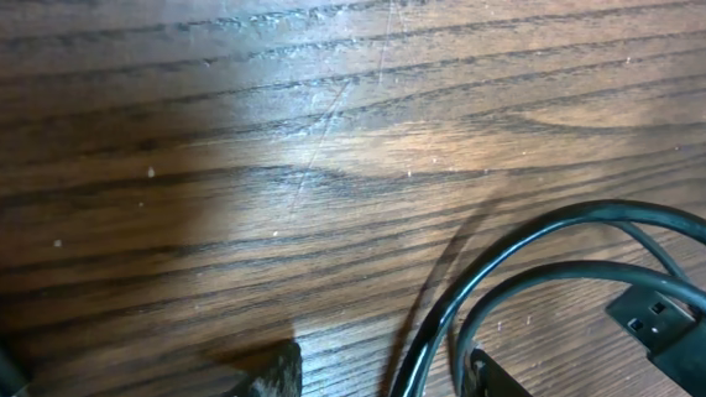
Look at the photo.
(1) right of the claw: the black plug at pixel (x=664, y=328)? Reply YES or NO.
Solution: YES.
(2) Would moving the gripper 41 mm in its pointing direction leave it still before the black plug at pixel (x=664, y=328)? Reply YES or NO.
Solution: NO.
